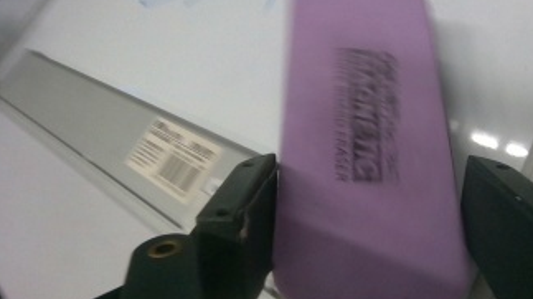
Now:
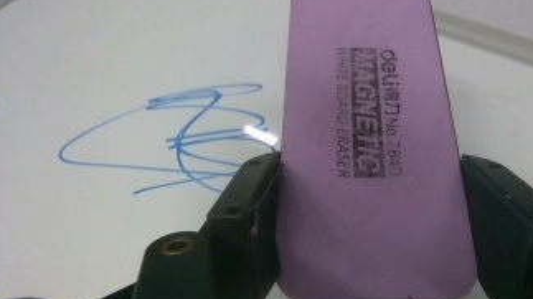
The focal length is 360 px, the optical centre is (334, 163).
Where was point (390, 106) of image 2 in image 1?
moved
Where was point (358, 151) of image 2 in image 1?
moved
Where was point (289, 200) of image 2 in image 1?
moved
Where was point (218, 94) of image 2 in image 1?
out of view
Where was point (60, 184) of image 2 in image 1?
[144, 18]
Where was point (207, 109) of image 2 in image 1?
out of view
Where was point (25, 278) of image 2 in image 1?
[133, 68]
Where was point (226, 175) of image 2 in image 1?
out of view
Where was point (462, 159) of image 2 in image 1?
on the gripper
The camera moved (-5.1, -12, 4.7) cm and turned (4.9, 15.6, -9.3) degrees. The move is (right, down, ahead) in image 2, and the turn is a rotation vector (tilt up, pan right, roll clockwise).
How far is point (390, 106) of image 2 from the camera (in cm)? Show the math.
Match in image 1: it moved, so can't triangulate
Estimated depth ≈ 10.4 cm
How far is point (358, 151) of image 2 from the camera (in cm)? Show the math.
Match in image 1: it moved, so can't triangulate
Estimated depth ≈ 9.7 cm
